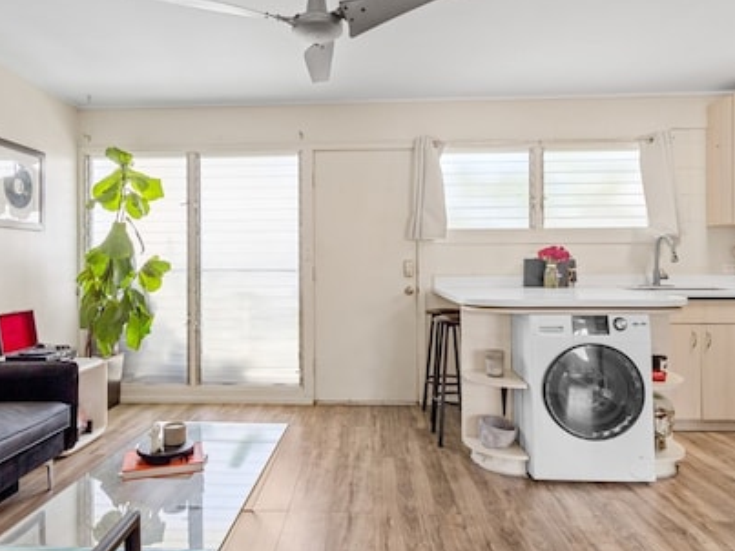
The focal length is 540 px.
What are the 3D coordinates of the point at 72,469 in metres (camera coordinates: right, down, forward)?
(-1.70, 1.11, 3.08)

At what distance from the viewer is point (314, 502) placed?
269 centimetres

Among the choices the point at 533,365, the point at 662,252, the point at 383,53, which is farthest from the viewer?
the point at 662,252

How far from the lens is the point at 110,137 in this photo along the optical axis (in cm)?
454

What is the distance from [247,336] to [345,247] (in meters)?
1.12

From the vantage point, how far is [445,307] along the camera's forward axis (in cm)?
447

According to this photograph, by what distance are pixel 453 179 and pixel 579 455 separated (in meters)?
2.36

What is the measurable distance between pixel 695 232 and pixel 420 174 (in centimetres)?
221

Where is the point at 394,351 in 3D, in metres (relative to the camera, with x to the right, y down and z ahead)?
(0.22, 0.62, 4.53)

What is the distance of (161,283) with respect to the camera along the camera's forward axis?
432 cm

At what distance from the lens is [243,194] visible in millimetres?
4535

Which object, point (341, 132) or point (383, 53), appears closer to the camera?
point (383, 53)

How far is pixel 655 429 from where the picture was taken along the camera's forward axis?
10.3 ft

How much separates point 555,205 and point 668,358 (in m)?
1.48

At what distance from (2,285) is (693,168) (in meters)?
5.21

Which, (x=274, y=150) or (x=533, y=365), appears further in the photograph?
(x=274, y=150)

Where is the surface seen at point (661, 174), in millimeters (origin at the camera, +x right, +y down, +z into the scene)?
(2270, -791, 4335)

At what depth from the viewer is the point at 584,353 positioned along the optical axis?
2949 mm

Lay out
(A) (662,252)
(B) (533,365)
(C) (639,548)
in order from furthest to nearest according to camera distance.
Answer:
(A) (662,252) > (B) (533,365) > (C) (639,548)

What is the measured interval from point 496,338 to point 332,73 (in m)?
2.13

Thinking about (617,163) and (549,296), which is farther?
(617,163)

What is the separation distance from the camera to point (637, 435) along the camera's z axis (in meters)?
2.95

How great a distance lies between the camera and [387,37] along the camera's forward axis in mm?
3237
